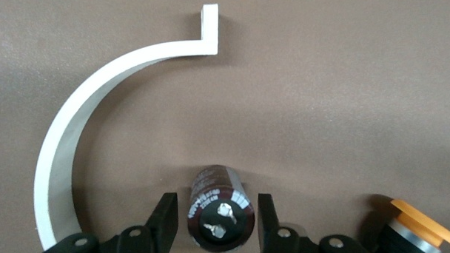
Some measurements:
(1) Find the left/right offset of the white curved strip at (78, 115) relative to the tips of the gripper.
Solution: 67 millimetres left
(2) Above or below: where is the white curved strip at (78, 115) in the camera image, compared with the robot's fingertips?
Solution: above
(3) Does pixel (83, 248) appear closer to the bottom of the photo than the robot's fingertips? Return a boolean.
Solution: true
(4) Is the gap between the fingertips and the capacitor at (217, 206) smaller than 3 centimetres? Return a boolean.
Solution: false
